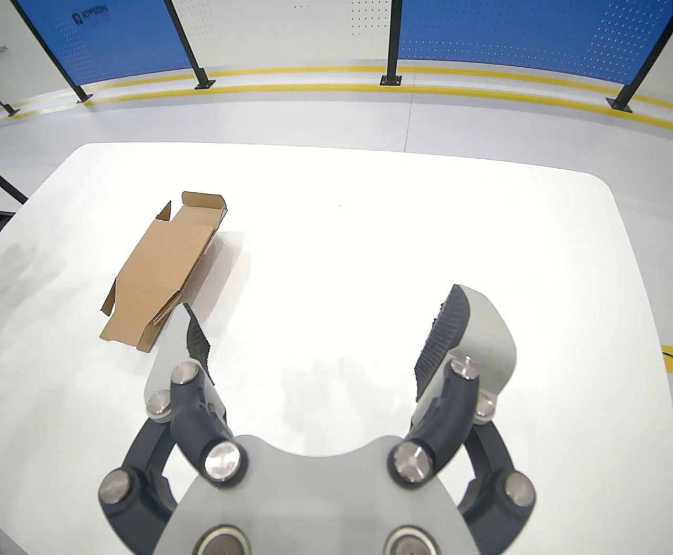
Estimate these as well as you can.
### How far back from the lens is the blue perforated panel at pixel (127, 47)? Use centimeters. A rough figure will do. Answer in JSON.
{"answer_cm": 160}

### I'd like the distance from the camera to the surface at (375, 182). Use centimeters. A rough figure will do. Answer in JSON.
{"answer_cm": 38}

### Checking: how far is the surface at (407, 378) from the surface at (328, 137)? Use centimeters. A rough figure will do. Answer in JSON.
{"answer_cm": 150}

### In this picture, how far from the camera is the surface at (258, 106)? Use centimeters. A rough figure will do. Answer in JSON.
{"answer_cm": 168}

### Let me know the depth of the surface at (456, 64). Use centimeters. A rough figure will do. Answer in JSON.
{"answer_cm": 161}

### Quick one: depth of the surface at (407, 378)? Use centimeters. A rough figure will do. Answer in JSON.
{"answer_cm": 24}

